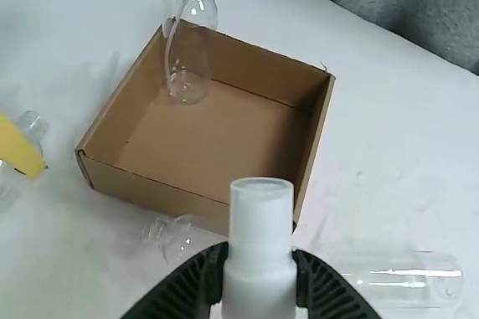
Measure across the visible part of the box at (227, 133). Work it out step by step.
Real span ≈ 15.3 cm
Endpoints: (111, 98), (313, 160)
Span in pixels = √((313 - 111)² + (160 - 98)²) = 211 px
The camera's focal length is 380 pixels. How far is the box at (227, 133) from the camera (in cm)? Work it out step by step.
Depth = focal length × real span / span in pixels = 380 × 15.3 / 211 = 27.6 cm
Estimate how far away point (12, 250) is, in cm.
26.2
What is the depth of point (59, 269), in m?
0.262
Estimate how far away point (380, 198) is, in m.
0.332
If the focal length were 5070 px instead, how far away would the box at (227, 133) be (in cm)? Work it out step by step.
Depth = focal length × real span / span in pixels = 5070 × 15.3 / 211 = 367.6 cm
